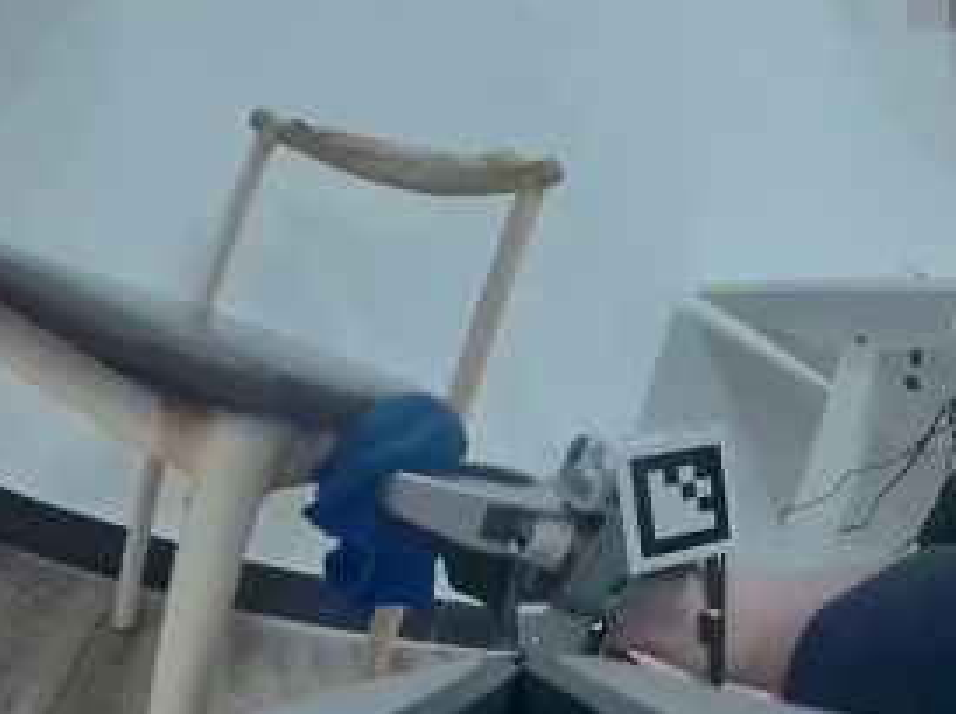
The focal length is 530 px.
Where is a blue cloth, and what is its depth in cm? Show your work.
Location: (383, 558)
Edges: (358, 604), (404, 395)
Size in the image = √((404 − 358)² + (604 − 395)²) = 214 px
Physical size ≈ 11.6 cm
Depth = focal length × physical size / size in the image = 530 × 11.6 / 214 = 28.7 cm
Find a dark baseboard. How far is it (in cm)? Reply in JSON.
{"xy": [103, 547], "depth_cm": 65.1}
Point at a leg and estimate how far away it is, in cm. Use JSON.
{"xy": [232, 477], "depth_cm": 20.0}
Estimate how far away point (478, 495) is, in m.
0.27
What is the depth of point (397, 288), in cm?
78.1
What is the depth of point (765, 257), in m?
1.05
